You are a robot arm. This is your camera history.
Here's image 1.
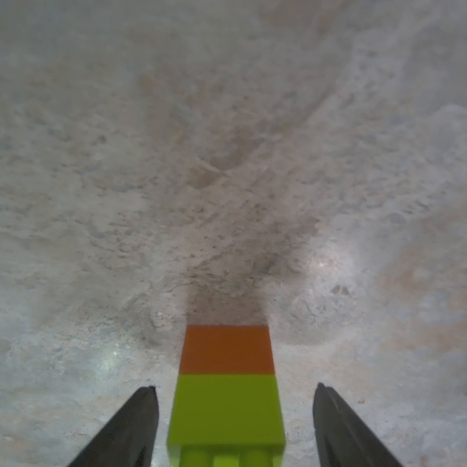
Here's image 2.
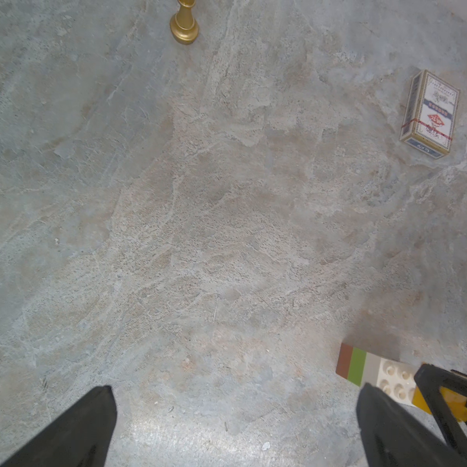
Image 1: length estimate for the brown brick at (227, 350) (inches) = 1.2
